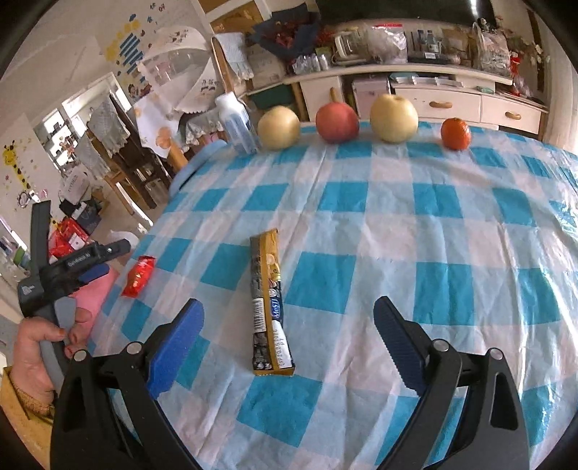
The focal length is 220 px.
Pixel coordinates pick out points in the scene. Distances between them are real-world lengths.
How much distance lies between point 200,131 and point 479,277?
1.619 m

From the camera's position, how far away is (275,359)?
15.0cm

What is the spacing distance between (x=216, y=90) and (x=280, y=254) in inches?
53.73

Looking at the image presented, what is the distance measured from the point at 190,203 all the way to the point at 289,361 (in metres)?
0.324

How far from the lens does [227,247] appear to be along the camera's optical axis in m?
0.261

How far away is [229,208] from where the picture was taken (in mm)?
314

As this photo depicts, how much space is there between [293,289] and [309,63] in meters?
1.294

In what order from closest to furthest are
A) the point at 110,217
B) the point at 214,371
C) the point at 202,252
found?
1. the point at 214,371
2. the point at 202,252
3. the point at 110,217

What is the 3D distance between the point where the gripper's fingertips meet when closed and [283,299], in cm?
6.7

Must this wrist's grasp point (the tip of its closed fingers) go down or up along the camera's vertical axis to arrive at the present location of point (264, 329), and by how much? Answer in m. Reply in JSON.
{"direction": "down", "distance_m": 0.033}

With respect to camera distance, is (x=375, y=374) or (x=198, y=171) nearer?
(x=375, y=374)

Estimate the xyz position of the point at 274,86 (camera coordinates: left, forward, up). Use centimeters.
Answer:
(10.6, 120.0, 100.0)

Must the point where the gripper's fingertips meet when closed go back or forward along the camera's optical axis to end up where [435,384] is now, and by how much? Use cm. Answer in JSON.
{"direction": "back", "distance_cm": 8.1}

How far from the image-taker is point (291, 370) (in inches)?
5.77

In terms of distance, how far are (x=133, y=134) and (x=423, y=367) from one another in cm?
150.6

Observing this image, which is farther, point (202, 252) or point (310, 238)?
point (202, 252)

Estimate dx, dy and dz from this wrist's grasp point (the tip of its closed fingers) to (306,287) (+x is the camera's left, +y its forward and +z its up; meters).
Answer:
(-0.012, 0.065, -0.006)

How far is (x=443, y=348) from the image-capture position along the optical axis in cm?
6.3

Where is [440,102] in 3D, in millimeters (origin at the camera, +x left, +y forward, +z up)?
(-841, 861, 772)

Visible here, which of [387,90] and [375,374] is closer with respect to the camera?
[375,374]

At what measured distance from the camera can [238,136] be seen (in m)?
0.386

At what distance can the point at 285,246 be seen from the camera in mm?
234

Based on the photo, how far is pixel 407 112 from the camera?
0.252 metres

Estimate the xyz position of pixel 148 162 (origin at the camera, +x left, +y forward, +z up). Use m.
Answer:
(0.981, 1.239, 0.528)

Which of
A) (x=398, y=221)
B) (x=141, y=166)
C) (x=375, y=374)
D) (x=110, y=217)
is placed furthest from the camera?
(x=110, y=217)

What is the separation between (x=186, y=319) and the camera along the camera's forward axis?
91 millimetres

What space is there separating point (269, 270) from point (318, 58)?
1283mm
